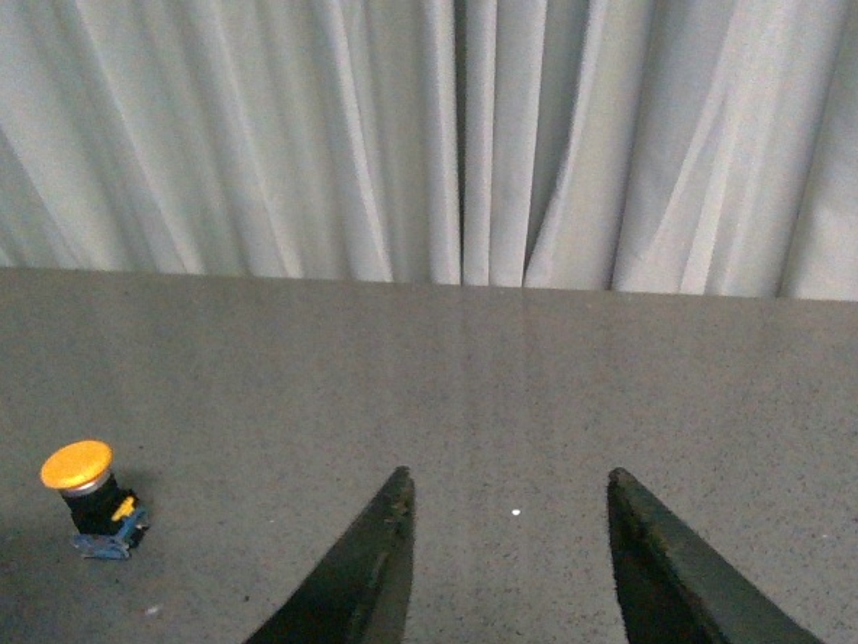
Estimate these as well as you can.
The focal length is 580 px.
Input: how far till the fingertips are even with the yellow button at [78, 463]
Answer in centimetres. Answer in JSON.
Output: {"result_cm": 18.8}
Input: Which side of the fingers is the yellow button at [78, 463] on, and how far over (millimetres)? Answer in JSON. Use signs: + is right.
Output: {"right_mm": -240}
